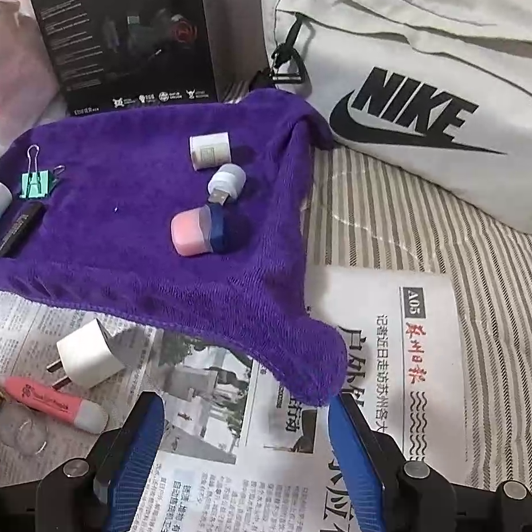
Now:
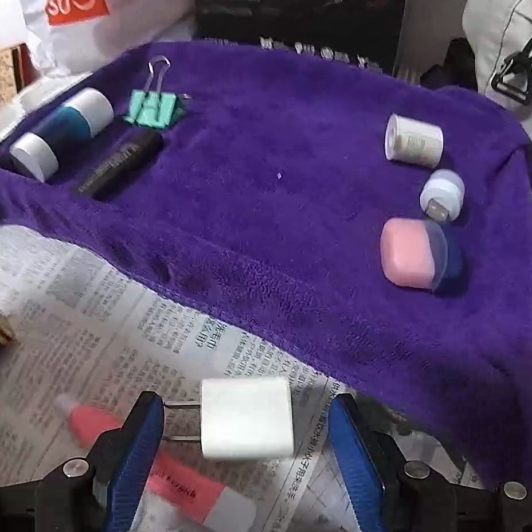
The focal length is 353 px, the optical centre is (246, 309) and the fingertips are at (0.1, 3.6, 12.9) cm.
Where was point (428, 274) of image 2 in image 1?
[200, 241]
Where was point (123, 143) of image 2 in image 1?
[19, 215]
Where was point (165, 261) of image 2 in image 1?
[39, 281]
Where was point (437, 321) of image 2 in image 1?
[214, 271]
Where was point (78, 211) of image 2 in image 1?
out of view
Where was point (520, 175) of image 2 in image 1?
[296, 143]
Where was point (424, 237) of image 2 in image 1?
[196, 218]
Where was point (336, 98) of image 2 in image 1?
[163, 135]
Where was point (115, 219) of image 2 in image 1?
[12, 265]
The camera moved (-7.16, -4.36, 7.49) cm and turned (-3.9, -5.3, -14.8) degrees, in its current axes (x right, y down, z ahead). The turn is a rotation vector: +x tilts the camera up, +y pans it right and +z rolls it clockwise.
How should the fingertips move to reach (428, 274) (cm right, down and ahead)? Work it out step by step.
Match in image 1: (200, 241)
Lens distortion: too large to triangulate
Depth by eye ≈ 13.5 cm
Right of the camera ≈ 7.7 cm
Down from the camera ≈ -1.5 cm
From the fingertips = (right, down, depth) - fingertips = (7.7, -1.5, 13.5) - (0.1, 3.6, 12.9) = (7.6, -5.1, 0.6) cm
Between the fingers? no
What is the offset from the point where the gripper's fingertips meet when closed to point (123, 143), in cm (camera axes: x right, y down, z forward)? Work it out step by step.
Match in image 1: (19, 215)
Lens distortion: too large to triangulate
Depth by eye ≈ 19.9 cm
Right of the camera ≈ -7.9 cm
Down from the camera ≈ -10.7 cm
From the fingertips = (right, down, depth) - fingertips = (-7.9, -10.7, 19.9) - (0.1, 3.6, 12.9) = (-8.0, -14.3, 7.0) cm
Between the fingers? no
